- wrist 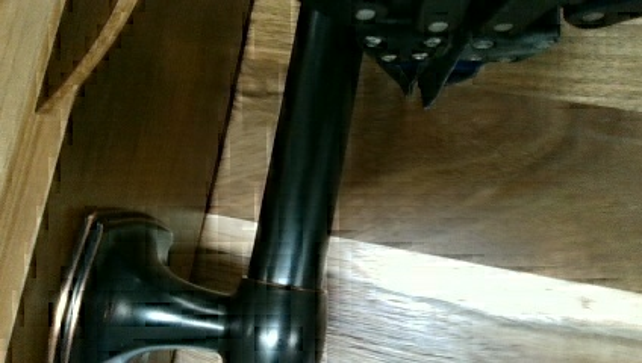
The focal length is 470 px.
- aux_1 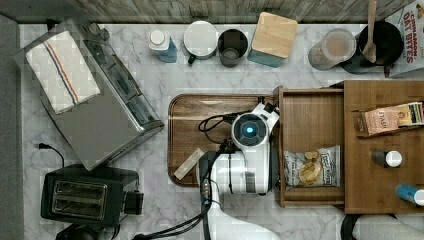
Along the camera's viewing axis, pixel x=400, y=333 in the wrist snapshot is 7in out.
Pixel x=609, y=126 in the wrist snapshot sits 8in from the camera.
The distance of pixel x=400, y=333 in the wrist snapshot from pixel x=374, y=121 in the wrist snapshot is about 4in.
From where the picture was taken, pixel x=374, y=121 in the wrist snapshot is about 8in away.
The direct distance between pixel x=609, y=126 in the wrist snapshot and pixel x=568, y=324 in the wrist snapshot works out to 3in.
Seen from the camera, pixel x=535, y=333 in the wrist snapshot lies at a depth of 7in.
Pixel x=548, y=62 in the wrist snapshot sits 8in from the camera.
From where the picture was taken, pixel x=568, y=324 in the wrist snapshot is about 7in away.
